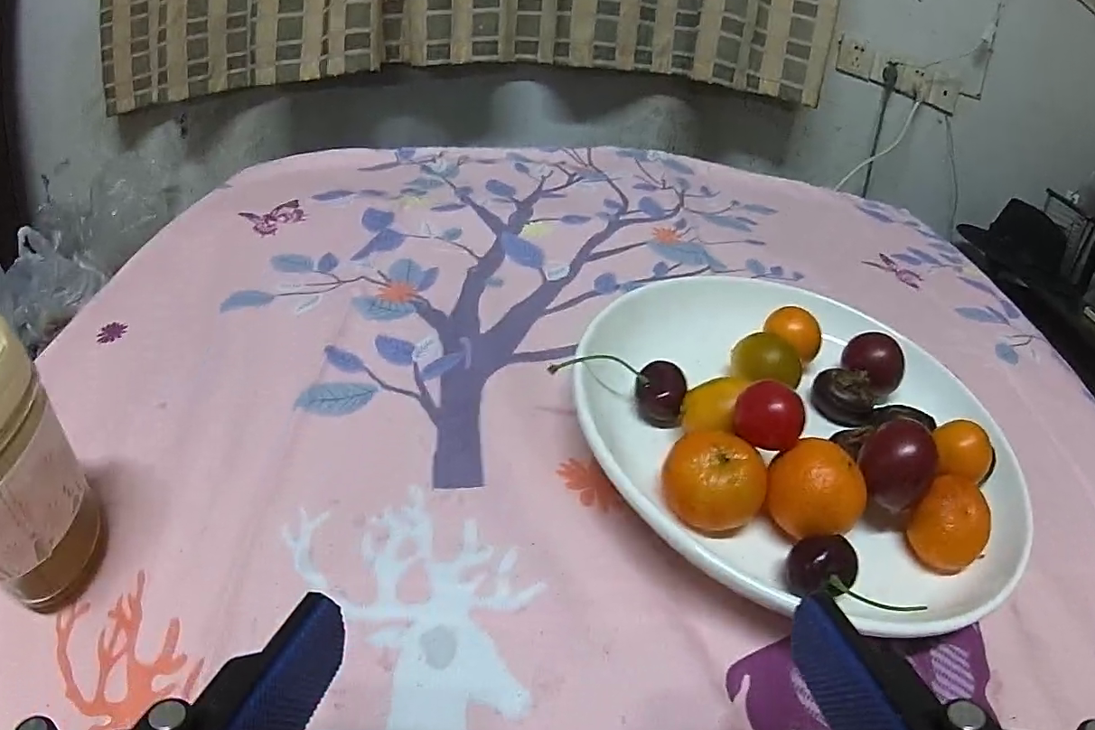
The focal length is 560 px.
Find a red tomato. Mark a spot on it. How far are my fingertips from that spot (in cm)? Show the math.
Where the fingertips would meet: pixel (565, 590), depth ~ 13.1 cm
Red tomato: pixel (769, 414), depth ~ 20.8 cm
Forward = object depth - fingertip depth = 20.8 - 13.1 = 7.7 cm
Right of the fingertips ~ 8.0 cm
Down from the fingertips ~ -4.7 cm
Total distance = sqrt(forward**2 + right**2 + down**2) = sqrt(7.7**2 + 8.0**2 + (-4.7)**2) = 12.1 cm
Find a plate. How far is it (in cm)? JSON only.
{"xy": [677, 321], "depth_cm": 31.9}
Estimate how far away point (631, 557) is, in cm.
21.6
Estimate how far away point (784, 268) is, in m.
0.437
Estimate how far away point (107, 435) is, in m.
0.228
